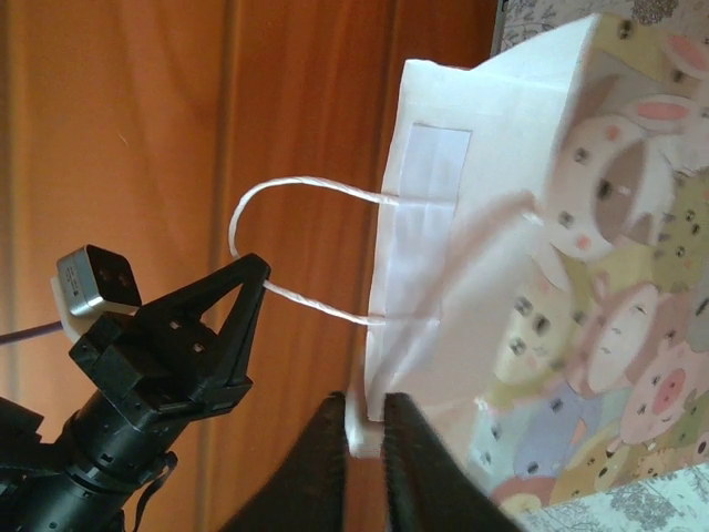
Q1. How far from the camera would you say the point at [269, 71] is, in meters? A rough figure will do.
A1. Its depth is about 0.51 m.

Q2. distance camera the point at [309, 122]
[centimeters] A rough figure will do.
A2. Estimated at 55 cm.

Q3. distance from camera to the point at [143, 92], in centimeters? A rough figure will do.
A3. It's about 47 cm away.

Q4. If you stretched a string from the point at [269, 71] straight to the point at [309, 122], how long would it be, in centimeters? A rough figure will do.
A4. About 7 cm.

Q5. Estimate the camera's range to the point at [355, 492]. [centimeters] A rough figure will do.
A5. 72 cm or so.

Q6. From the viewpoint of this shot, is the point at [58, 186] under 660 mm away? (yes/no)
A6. yes

